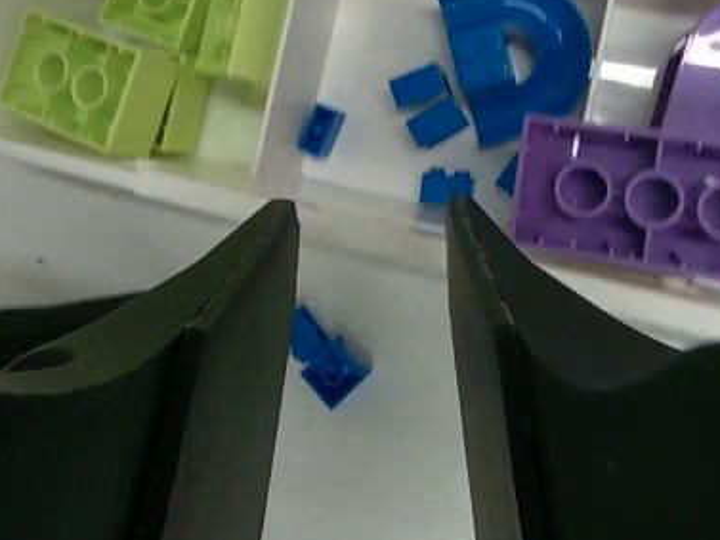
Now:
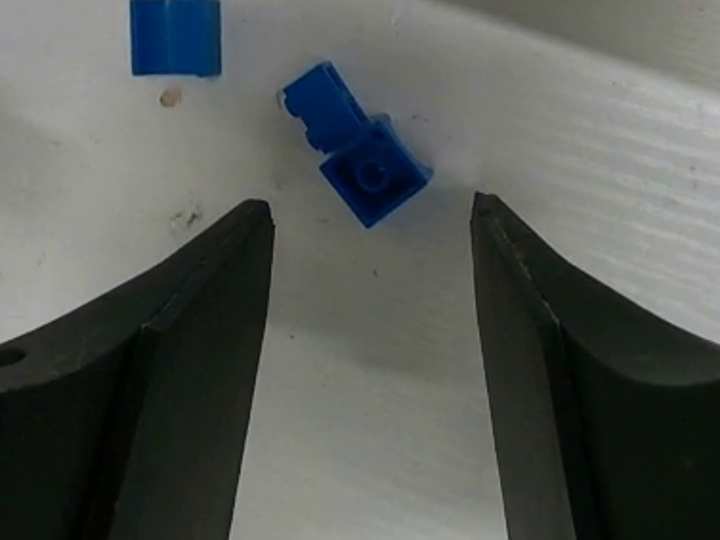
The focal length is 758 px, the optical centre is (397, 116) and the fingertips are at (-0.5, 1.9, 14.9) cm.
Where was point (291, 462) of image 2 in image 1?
out of view
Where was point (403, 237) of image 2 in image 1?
[357, 417]
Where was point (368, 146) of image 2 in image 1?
[329, 357]
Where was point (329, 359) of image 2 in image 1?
[317, 507]
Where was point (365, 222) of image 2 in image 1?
[330, 406]
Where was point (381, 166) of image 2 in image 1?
[336, 370]
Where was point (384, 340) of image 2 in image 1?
[352, 491]
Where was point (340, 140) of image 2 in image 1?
[312, 354]
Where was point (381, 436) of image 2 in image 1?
out of view
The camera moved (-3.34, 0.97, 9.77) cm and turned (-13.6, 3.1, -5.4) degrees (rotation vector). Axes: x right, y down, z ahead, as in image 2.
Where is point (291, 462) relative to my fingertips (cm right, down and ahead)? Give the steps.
In image 1: out of view, so can't triangulate
Estimated depth ≈ 16.8 cm
Right of the camera = (x - centre x) · depth / focal length = (291 - 397) · 16.8 / 758 = -2.3 cm
Down from the camera = (y - centre y) · depth / focal length = (462 - 116) · 16.8 / 758 = 7.7 cm
Offset = (right, down, depth) - fingertips = (-2.3, 7.7, 16.8) - (-0.5, 1.9, 14.9) = (-1.8, 5.8, 1.9) cm
Between the fingers? no
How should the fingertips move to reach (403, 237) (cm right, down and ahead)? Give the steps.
In image 1: (357, 417)
Lens distortion: small
Without the rotation = (357, 417) rotated by (13.6, -3.1, 5.4) degrees = (301, 218)
Shift in x = 301 - 403 = -102 px
Pixels from centre = 301 - 397 = -96 px
Depth = (focal length · move right - pixels from centre · move ahead) / shift = (758 · (-3.34) - (-96) · 9.77) / (-102) = (-2531.72 - (-937.92)) / (-102) = -1593.8 / (-102) = 15.6 cm
Right of the camera = (x - centre x) · depth / focal length = (403 - 397) · 15.6 / 758 = 0.1 cm
Down from the camera = (y - centre y) · depth / focal length = (237 - 116) · 15.6 / 758 = 2.5 cm
Offset = (right, down, depth) - fingertips = (0.1, 2.5, 15.6) - (-0.5, 1.9, 14.9) = (0.6, 0.6, 0.7) cm
Between the fingers? yes
